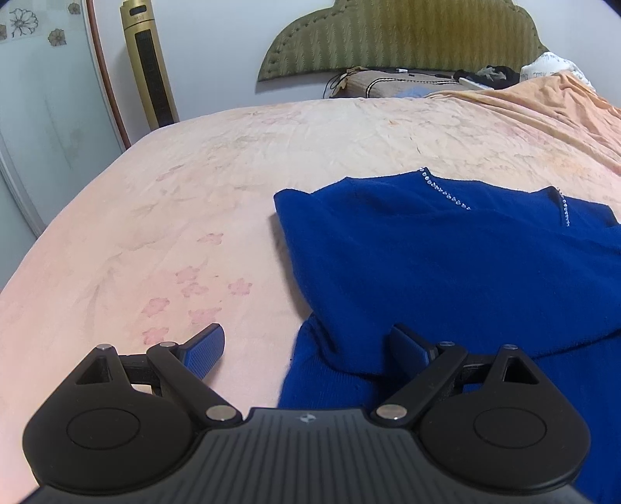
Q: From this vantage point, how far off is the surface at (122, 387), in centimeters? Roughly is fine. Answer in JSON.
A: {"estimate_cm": 6}
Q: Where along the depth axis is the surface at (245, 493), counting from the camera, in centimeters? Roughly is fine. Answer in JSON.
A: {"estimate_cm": 4}
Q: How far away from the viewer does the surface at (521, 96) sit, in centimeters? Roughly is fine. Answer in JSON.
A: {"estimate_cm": 50}
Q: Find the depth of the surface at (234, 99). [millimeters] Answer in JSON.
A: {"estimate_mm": 1214}
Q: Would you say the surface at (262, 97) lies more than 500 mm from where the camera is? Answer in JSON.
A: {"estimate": true}
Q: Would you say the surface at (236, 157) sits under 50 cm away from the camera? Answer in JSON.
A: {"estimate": true}
